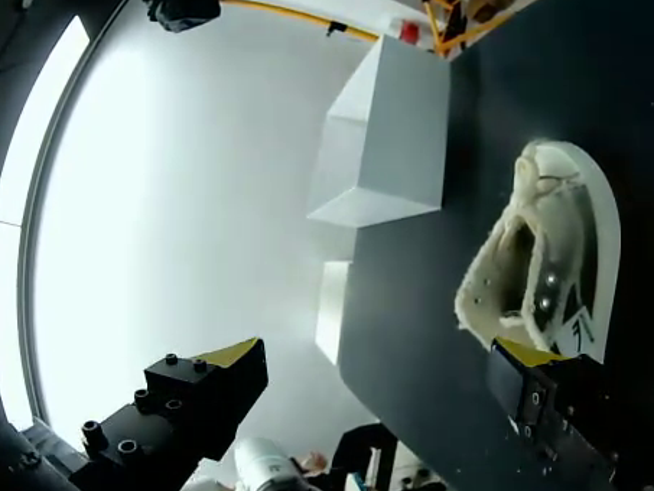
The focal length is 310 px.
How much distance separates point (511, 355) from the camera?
0.083 meters

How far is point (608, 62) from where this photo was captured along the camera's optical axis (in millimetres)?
160

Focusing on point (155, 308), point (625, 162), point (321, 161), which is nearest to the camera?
point (625, 162)

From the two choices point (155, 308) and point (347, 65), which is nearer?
point (155, 308)

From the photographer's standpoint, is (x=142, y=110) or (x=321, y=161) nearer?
(x=321, y=161)

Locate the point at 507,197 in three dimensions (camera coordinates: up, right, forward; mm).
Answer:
(57, 208, 307)

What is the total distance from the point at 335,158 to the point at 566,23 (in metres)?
0.635

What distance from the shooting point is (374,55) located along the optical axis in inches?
18.79

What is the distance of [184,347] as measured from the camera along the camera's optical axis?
1.431 m

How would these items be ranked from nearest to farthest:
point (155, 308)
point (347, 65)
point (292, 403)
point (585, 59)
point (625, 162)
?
point (625, 162), point (585, 59), point (155, 308), point (292, 403), point (347, 65)

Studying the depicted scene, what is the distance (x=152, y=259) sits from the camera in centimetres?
141.3

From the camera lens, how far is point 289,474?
366 mm

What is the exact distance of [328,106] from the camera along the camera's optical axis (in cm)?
167.7

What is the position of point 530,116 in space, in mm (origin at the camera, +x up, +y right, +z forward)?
(154, 233, 276)

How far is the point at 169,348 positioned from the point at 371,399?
4.199 feet

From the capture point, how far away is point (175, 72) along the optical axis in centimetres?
147.4

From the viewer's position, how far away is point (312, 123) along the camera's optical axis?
165.1cm

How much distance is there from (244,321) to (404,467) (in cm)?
132.7

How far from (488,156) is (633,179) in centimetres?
21.0

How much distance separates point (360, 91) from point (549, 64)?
1.449 ft

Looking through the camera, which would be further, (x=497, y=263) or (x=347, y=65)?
(x=347, y=65)

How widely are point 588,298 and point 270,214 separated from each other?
59.28 inches

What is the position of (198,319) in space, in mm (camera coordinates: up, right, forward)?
(-380, -678, 1458)
